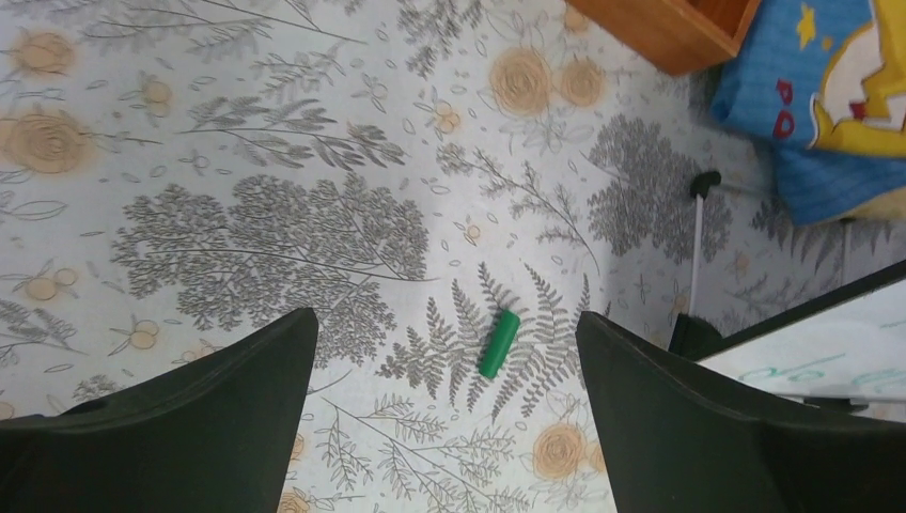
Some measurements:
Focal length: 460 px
Do I correct left or right to get aligned with the green cap? Right
Do I correct left or right to get aligned with the whiteboard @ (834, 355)? Right
